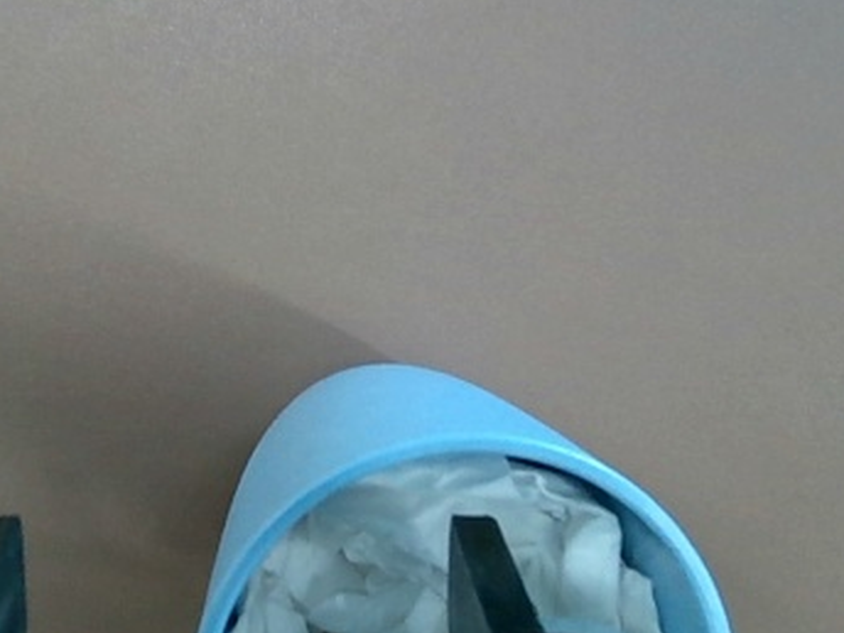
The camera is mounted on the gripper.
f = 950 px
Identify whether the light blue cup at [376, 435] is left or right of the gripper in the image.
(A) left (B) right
B
